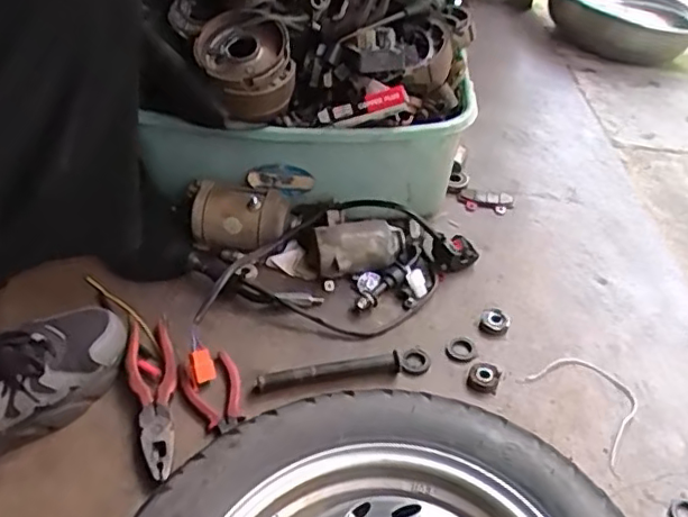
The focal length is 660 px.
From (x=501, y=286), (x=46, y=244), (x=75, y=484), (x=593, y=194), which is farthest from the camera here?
(x=593, y=194)

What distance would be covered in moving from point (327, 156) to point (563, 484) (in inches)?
17.20

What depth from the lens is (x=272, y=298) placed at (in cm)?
74.4

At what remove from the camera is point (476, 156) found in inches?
40.48

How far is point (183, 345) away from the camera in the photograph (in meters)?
0.731

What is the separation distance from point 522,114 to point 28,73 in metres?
0.825

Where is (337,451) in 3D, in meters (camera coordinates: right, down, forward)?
(-0.005, 0.148, 0.508)

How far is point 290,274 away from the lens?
2.616 feet

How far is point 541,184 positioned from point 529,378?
0.366 m

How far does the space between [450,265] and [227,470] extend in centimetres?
40.2

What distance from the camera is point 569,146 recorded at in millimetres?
999

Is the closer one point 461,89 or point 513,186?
point 461,89

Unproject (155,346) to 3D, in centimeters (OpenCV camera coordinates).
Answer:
(-20.1, 9.4, 71.8)

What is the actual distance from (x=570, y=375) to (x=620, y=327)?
3.93 inches

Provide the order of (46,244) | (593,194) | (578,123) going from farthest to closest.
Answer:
(578,123)
(593,194)
(46,244)

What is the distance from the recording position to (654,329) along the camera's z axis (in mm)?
727

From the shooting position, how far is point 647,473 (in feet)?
1.972

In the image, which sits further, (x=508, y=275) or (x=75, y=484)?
(x=508, y=275)

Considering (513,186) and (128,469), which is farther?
(513,186)

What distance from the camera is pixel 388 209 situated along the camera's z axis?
78.1 cm

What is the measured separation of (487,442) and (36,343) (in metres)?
0.417

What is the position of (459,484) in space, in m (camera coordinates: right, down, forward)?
(0.088, 0.173, 0.498)

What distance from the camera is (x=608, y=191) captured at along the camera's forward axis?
3.032 feet
